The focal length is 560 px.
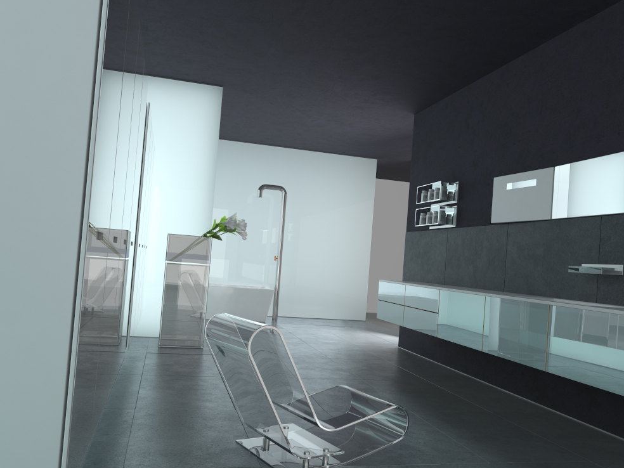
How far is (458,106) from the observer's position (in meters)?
7.79

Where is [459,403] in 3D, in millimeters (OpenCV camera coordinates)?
(1432, 1641, 5423)

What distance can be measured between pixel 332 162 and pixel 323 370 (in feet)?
23.3

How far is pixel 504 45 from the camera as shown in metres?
6.20

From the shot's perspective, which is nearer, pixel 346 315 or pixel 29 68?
pixel 29 68

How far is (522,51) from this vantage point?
20.8ft

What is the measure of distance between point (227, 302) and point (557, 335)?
758cm

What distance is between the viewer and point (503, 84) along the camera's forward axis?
675 centimetres

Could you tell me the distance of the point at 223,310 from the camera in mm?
10983

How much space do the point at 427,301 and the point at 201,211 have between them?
3646 mm

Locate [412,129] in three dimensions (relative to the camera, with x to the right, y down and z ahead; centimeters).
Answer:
(181, -189, 1015)

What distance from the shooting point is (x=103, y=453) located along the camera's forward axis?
340 centimetres

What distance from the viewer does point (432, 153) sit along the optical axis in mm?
8450

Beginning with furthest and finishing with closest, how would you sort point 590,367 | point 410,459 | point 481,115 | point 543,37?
point 481,115 → point 543,37 → point 590,367 → point 410,459

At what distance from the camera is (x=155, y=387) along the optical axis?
5165 mm

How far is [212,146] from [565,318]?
570 centimetres

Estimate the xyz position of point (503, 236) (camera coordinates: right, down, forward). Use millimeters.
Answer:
(2194, 33, 6442)

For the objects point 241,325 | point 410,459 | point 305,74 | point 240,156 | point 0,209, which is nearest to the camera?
point 0,209

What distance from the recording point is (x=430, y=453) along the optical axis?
12.6 feet

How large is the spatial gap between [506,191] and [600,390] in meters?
2.37

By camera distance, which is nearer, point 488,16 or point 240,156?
point 488,16

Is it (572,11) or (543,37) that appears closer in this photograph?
(572,11)

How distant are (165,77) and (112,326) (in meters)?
5.94
